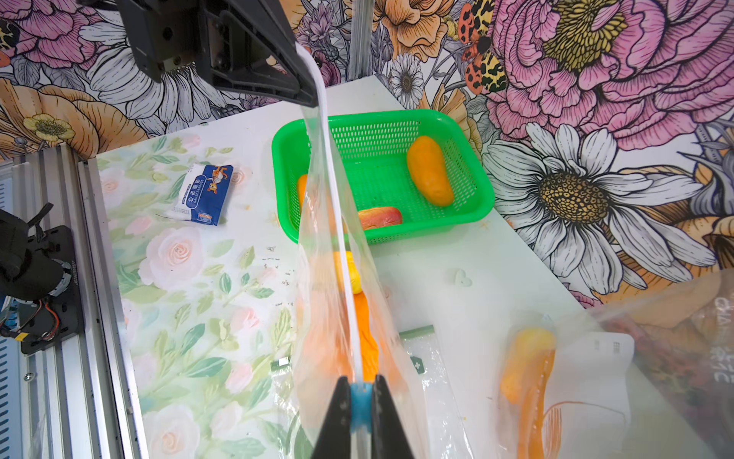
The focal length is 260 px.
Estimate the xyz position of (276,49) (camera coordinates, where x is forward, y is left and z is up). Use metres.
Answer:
(0.162, 0.053, 0.112)

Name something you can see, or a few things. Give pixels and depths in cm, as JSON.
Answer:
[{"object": "blue slider", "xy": [360, 401], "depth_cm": 8.3}]

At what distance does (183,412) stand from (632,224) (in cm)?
68.6

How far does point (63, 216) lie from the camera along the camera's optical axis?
46.0 centimetres

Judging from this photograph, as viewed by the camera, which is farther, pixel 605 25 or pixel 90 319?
pixel 90 319

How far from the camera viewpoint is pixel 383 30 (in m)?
0.632

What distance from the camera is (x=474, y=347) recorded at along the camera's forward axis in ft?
1.404

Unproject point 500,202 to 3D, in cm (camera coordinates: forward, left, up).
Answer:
(55.1, -30.2, 7.4)

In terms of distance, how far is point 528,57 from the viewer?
0.404 meters

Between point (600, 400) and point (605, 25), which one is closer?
point (600, 400)

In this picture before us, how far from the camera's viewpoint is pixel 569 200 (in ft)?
1.434

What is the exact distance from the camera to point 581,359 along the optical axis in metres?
0.289

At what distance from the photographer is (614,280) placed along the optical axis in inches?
16.80

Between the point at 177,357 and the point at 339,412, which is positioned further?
the point at 177,357

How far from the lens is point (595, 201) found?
0.405m

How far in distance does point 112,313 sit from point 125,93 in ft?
1.352

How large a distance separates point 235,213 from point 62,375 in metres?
0.316

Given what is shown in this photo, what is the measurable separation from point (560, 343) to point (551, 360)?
0.025 m
